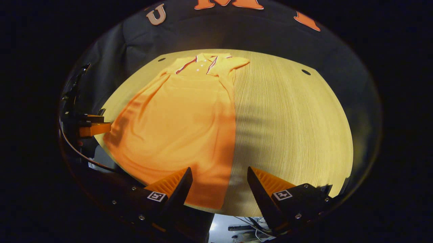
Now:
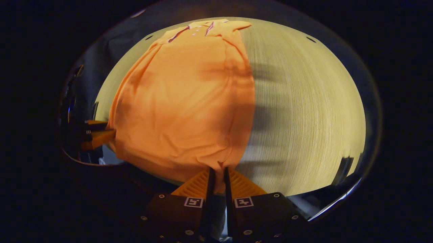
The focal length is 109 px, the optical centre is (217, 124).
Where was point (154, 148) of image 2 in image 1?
[147, 161]
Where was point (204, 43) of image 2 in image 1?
[202, 82]
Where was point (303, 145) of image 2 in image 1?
hidden
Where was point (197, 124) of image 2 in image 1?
[182, 149]
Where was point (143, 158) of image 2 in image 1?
[135, 166]
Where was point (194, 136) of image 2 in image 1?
[178, 158]
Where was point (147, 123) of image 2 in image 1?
[146, 141]
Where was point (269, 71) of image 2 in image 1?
[248, 112]
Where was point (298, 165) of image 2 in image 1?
hidden
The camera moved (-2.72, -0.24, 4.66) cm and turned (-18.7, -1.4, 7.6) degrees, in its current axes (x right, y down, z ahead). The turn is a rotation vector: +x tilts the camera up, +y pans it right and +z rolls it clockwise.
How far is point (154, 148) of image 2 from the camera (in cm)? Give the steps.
Match in image 1: (147, 161)
Lens distortion: too large to triangulate
Depth by eye: about 14.5 cm
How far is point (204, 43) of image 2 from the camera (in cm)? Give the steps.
Match in image 1: (202, 82)
Lens distortion: too large to triangulate
Depth by eye: about 17.6 cm
